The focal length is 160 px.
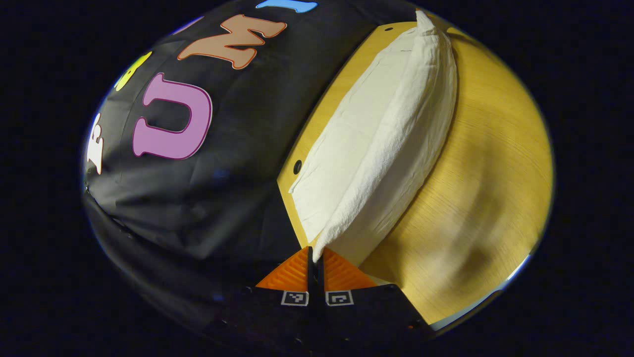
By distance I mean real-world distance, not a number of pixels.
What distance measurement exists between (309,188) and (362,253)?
0.29 meters

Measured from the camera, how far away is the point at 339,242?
134 millimetres

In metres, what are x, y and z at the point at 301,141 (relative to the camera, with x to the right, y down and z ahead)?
(-0.057, -0.176, 0.585)

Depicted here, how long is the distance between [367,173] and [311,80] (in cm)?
56.8

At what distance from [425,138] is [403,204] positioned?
0.295 feet

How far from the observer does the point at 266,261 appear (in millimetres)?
704

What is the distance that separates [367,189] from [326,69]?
0.62 m

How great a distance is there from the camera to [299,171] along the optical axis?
0.53 meters

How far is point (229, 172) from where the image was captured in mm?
523

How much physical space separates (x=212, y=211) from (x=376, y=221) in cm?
61.4

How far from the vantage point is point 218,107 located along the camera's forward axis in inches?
15.03

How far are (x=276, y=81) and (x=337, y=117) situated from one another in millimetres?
271

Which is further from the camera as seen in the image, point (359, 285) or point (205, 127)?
point (205, 127)

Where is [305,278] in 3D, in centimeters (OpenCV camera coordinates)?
(-0.7, 6.7, 8.0)

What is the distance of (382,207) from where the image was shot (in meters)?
0.15

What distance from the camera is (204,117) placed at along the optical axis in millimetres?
366

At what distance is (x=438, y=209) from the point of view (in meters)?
0.16

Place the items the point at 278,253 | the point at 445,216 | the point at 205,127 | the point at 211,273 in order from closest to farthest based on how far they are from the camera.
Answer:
1. the point at 445,216
2. the point at 205,127
3. the point at 211,273
4. the point at 278,253

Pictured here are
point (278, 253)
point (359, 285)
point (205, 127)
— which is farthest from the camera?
point (278, 253)

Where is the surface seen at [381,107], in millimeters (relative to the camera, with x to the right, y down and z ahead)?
(138, -179, 282)

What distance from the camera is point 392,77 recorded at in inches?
10.46

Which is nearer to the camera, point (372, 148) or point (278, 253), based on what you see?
point (372, 148)

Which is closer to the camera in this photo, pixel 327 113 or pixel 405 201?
pixel 405 201
